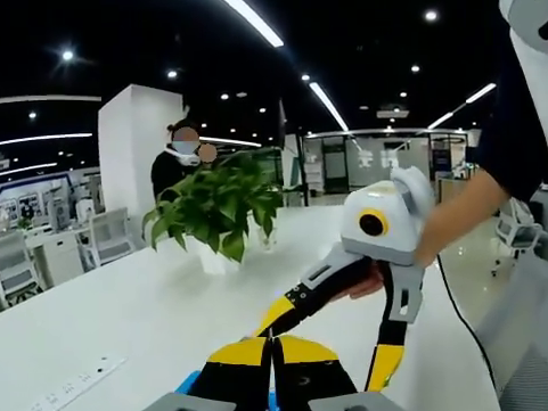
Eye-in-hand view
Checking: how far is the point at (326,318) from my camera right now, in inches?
16.2
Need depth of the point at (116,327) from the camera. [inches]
15.3
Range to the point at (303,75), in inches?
140.8
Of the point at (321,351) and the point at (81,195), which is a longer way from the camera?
point at (81,195)
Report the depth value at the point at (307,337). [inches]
14.2
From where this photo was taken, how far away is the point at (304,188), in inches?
81.1
